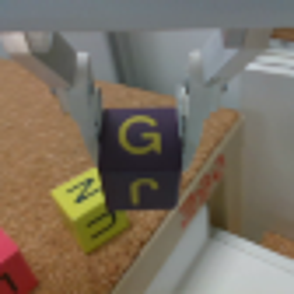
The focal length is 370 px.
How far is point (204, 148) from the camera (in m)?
0.315
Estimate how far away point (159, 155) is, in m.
0.188
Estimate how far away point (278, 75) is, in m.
0.372
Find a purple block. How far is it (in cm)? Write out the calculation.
Position in the image: (141, 166)
Endpoints: (99, 159), (180, 159)
Size in the image = 180 - 99 = 81 px
Actual size: about 4.1 cm
Depth = focal length * actual size / size in the image = 370 * 4.1 / 81 = 18.7 cm
